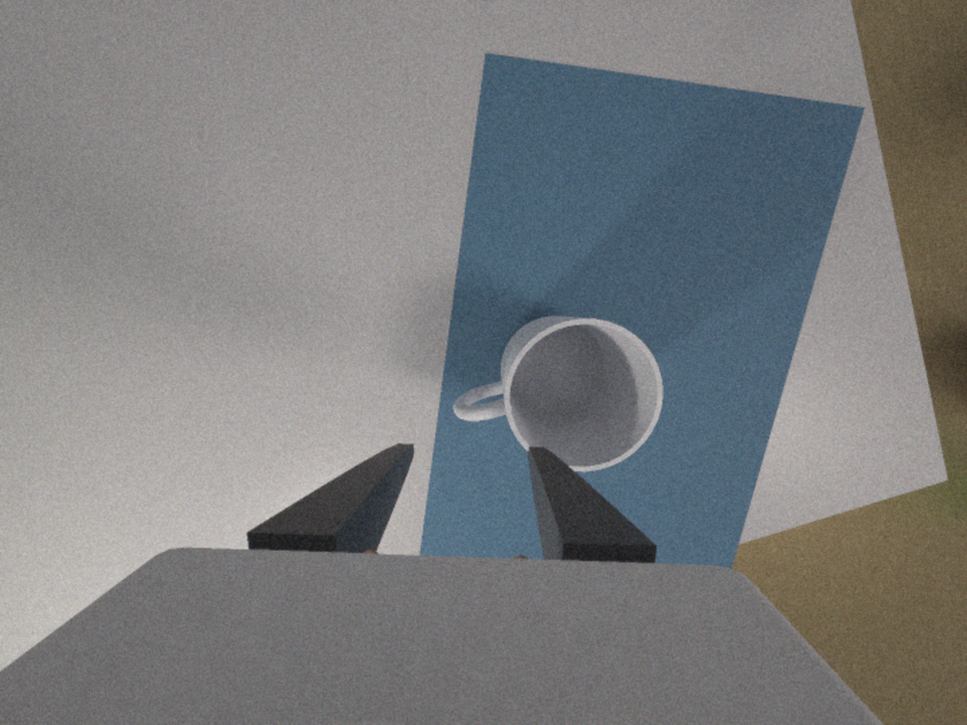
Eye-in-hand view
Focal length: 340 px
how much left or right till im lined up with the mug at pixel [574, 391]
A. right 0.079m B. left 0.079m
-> A
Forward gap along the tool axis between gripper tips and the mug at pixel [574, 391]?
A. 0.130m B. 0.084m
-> A
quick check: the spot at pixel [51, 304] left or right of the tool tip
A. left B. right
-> A
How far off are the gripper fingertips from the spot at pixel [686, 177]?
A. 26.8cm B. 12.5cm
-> A
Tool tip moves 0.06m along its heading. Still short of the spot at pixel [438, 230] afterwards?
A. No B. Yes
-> B
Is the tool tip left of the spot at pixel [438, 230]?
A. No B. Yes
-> A
